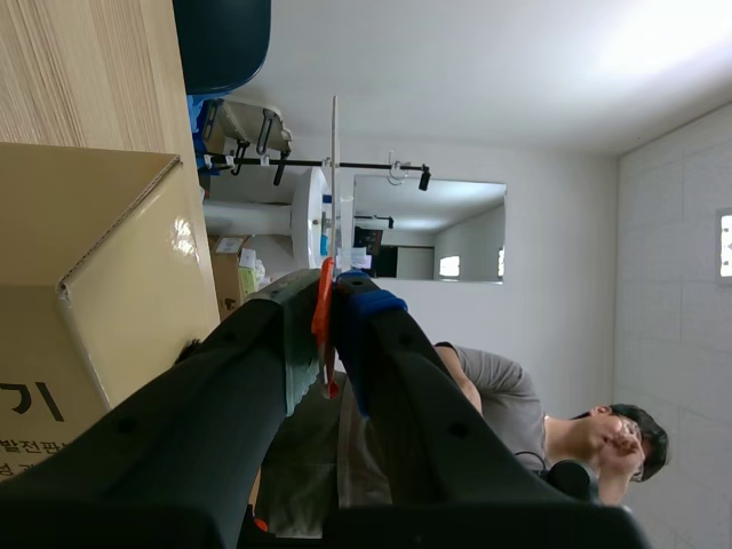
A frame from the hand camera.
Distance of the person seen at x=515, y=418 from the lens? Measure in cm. 101 cm
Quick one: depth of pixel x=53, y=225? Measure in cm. 15 cm
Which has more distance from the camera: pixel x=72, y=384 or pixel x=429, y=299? pixel x=429, y=299
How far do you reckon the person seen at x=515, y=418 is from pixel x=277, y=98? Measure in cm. 172 cm
